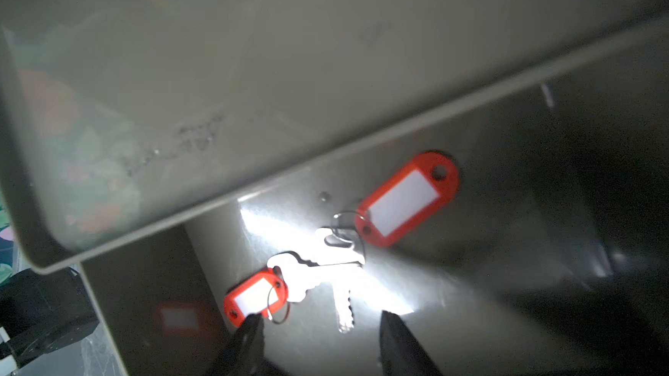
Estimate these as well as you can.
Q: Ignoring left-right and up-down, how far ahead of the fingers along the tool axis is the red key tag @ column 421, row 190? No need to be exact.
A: About 3 cm, forward only.
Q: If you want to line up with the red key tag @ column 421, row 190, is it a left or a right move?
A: Hmm, right.
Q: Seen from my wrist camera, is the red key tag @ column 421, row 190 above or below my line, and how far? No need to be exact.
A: That's 4 cm up, gripper frame.
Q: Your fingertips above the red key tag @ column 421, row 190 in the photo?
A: No.
